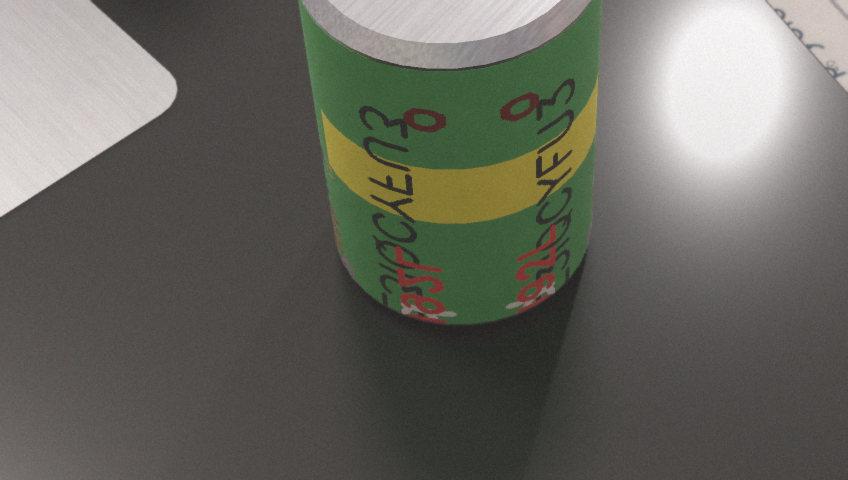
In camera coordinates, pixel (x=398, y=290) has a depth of 44.5 cm.
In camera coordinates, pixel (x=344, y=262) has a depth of 46.3 cm.
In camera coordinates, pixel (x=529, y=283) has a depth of 44.3 cm.
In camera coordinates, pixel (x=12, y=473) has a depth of 43.5 cm.
